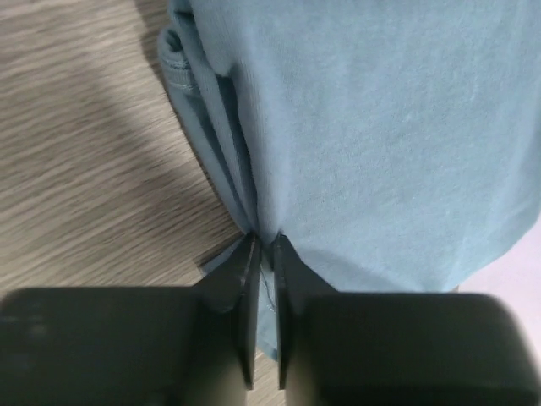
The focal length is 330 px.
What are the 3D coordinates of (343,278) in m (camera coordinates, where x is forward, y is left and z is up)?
(0.187, -0.041, -0.043)

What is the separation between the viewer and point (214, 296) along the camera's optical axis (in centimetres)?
7.8

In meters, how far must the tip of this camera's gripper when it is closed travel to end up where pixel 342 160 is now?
0.052

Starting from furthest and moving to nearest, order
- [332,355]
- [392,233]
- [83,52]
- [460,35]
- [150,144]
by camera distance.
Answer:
[392,233], [460,35], [150,144], [83,52], [332,355]

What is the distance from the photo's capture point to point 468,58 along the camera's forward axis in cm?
15.7

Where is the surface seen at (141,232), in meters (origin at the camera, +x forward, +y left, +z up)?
(0.128, 0.050, -0.011)

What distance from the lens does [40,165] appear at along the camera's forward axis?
10.1 cm

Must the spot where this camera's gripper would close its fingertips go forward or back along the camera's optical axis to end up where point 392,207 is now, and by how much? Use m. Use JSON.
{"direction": "forward", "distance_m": 0.031}

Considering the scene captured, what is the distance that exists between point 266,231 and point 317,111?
5.5 centimetres

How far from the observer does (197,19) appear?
98mm

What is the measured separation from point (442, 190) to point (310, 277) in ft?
0.434

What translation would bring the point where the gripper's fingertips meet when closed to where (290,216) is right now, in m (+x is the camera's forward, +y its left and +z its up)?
(0.002, -0.011, 0.012)

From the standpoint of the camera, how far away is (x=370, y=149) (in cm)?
15.9

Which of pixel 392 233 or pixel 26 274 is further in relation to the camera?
pixel 392 233

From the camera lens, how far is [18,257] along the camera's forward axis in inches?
4.25

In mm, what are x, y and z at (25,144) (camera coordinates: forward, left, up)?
(97, 73, 17)

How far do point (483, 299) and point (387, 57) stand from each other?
13.3 cm

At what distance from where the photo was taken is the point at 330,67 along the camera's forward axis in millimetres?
132

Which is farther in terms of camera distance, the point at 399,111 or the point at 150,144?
the point at 399,111

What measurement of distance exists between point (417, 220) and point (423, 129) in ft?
0.175

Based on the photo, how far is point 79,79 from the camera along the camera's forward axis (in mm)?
98

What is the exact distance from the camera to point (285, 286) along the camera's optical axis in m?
0.086

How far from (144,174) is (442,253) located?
18.6cm

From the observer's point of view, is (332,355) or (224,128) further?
(224,128)

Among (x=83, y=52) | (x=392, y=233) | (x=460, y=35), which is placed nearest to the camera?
(x=83, y=52)

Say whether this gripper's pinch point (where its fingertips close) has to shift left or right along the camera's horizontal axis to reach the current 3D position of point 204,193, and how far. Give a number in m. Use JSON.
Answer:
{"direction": "left", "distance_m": 0.024}
